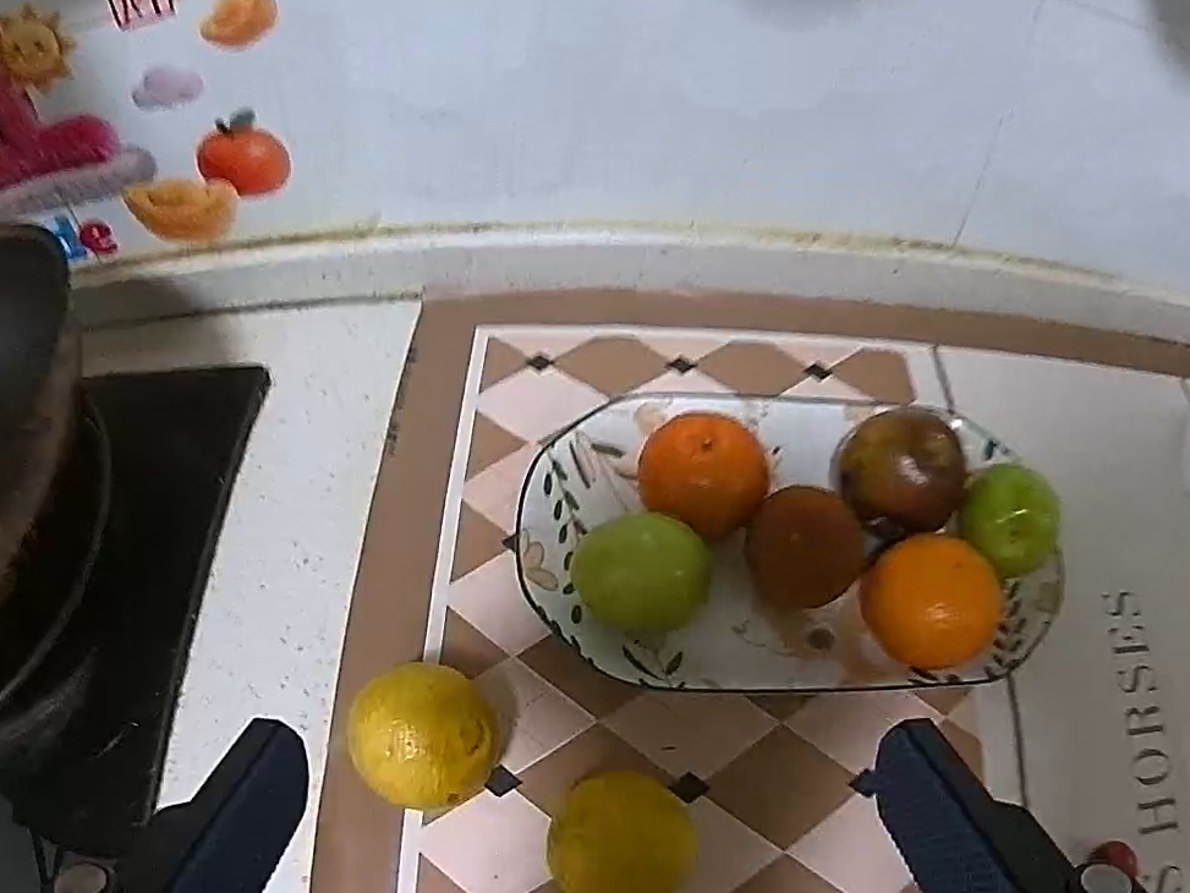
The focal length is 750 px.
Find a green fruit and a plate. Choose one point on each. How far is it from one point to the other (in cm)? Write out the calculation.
Green fruit: at (640, 571), depth ~ 30.9 cm
Plate: at (741, 644), depth ~ 33.9 cm
Gap across the image ~ 6.2 cm
Depth gap = 33.9 - 30.9 = 3.0 cm
Straight-line distance = sqrt(gap across the image**2 + depth gap**2) = sqrt(6.2**2 + 3.0**2) = 6.9 cm
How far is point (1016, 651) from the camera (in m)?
0.312
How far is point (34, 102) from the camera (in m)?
0.319
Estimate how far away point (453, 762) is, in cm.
27.6
